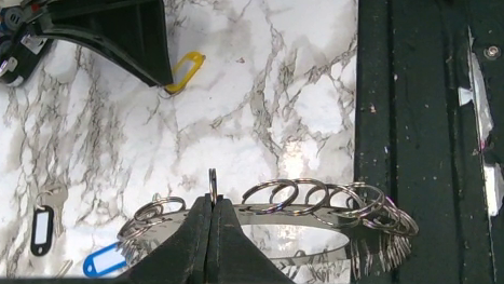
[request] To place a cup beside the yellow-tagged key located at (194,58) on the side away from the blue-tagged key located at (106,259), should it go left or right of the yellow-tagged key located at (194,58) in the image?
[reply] Right
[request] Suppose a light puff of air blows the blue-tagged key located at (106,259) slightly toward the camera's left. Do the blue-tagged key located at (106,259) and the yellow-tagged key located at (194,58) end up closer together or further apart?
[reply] Further apart
